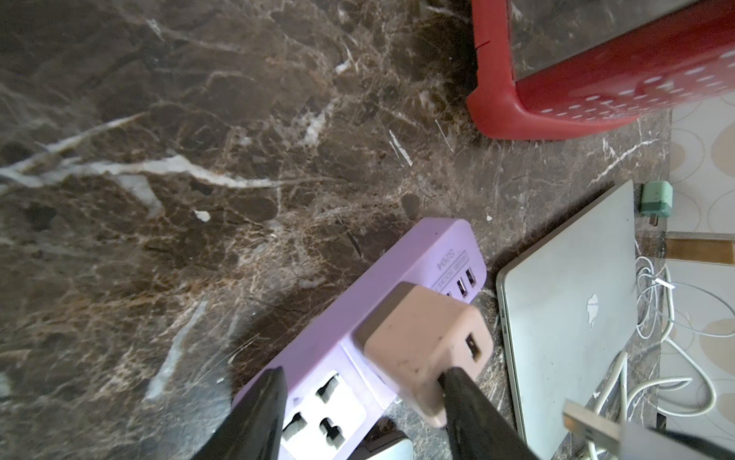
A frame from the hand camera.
- the spot at <416, 154> z distance from camera: 181 mm
- distance from the spot at <348, 415> to the spot at <88, 104>: 161 mm
- depth of the spot at <549, 326>: 263 mm
- greater camera distance (the spot at <660, 420>, the spot at <48, 147>): The spot at <660, 420>
